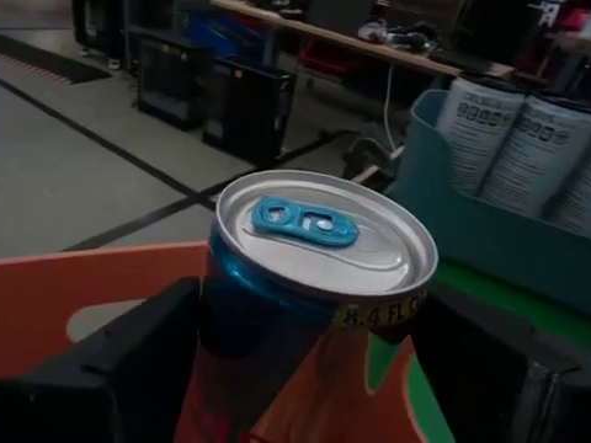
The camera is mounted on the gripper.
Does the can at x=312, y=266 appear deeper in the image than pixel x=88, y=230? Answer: No
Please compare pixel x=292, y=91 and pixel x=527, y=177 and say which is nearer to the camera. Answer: pixel x=527, y=177
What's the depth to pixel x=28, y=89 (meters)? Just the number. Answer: 2.67
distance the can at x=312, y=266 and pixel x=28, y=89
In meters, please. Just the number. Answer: 3.34
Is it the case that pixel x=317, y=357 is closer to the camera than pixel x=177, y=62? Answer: Yes
